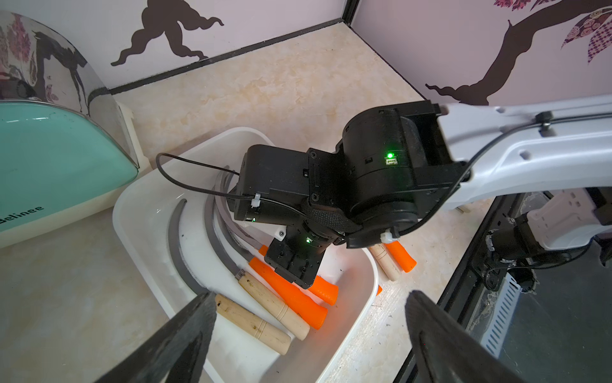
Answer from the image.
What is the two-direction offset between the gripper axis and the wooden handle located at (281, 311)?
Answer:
left by 40 millimetres / down by 220 millimetres
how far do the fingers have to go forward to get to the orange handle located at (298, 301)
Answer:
158 millimetres
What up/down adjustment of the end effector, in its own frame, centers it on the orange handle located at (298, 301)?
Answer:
down by 216 millimetres
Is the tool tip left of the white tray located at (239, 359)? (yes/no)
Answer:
no
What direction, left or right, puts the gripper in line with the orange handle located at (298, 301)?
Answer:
left
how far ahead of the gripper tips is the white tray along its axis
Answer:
102 millimetres
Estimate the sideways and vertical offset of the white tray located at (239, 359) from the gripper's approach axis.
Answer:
left by 97 millimetres / down by 257 millimetres
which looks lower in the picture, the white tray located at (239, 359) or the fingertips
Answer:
the white tray located at (239, 359)
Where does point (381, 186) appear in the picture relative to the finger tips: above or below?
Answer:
above
